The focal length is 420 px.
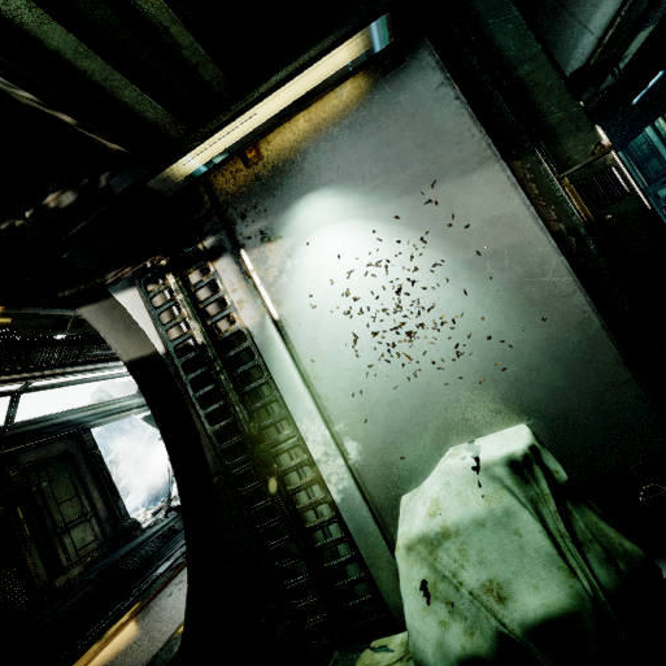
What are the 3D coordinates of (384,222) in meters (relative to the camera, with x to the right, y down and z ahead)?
(0.31, -0.65, 2.43)

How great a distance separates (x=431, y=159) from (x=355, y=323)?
3.44 feet

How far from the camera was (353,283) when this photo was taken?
8.14ft

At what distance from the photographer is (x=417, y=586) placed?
1714mm

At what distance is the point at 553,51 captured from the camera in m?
4.69

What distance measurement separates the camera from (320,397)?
8.33ft

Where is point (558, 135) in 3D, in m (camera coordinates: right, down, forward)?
(1.22, -1.06, 2.22)

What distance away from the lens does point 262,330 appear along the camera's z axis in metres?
2.58

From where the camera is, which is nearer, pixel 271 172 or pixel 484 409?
pixel 484 409

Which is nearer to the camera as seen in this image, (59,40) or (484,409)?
(59,40)

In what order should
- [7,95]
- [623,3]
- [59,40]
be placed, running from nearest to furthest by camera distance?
[59,40] → [7,95] → [623,3]

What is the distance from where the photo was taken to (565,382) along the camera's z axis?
7.35ft

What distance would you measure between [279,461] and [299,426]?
0.27m

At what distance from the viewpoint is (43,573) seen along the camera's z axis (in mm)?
7535

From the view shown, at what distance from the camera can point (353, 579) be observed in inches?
99.0

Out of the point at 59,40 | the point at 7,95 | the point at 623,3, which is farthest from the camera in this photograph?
the point at 623,3

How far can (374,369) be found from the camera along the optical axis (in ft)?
8.08

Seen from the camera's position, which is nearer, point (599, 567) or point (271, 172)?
point (599, 567)

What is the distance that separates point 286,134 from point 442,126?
3.09 feet

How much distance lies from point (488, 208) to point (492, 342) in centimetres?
74

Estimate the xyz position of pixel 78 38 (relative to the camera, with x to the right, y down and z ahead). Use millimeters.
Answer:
(-971, -1124, 1535)

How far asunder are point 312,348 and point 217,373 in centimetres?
66

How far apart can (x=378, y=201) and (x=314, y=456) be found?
157cm
